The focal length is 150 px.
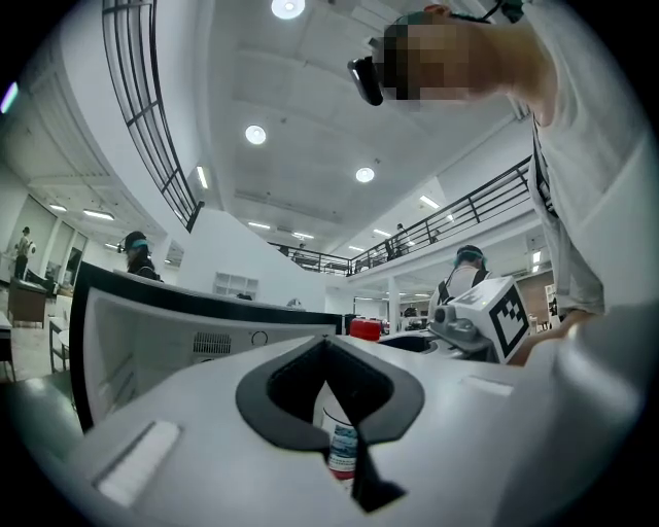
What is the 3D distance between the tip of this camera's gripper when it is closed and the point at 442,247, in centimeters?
402.9

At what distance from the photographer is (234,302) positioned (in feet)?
0.619

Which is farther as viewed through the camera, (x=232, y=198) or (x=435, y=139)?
(x=232, y=198)

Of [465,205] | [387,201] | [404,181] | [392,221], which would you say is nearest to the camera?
[465,205]

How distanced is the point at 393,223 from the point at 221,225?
712.2 centimetres

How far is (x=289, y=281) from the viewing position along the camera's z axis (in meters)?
4.191

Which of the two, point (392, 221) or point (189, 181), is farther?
point (392, 221)

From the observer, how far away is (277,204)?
653.7cm

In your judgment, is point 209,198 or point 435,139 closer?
point 435,139

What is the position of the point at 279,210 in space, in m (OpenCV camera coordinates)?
(-2.149, -2.240, 6.879)

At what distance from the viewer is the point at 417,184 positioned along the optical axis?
4.925 meters

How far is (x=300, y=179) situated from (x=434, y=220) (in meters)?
4.770

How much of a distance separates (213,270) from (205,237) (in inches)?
40.51

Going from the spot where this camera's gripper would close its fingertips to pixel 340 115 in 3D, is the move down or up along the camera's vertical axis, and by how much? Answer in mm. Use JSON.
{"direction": "up", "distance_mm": 3944}

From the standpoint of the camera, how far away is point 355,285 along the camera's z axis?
620.8 cm

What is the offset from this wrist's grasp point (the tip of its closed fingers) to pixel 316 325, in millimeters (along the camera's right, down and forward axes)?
(-26, 77, 174)

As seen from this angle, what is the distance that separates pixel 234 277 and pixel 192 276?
111.1 centimetres

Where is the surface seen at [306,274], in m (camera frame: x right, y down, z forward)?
(-0.572, 0.468, 4.504)

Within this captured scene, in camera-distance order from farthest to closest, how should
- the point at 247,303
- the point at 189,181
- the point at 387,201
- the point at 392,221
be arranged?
the point at 392,221 → the point at 387,201 → the point at 189,181 → the point at 247,303

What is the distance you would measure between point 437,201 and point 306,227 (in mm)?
6262

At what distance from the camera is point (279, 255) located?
4.348 m

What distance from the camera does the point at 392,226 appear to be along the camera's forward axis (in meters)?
7.377

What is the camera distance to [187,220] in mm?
3466

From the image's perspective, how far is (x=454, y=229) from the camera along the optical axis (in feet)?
11.222

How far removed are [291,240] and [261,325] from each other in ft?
27.916

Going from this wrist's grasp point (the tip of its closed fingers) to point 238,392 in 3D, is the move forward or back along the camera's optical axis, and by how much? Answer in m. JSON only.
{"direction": "back", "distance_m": 0.061}

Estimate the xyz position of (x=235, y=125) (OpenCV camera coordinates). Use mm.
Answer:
(-2529, -3744, 3144)
